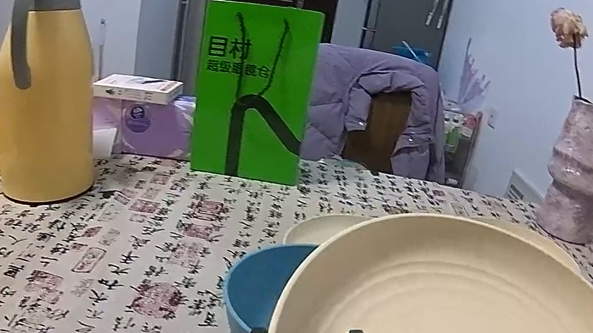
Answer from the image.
### Planning a pinch grasp on the green bag at [259, 51]: how wide is it (centimetres)? Digits only.
17.8

### I want to know how far the green bag at [259, 51] is from the camera. I need it in centimetres. Digits only.
65.0

### Distance of the cream plate at [460, 294] from the lens (centimetres)? Digits only.
20.6

### distance camera the blue bowl at [259, 277]
I need it in centimetres. Digits only.
39.2

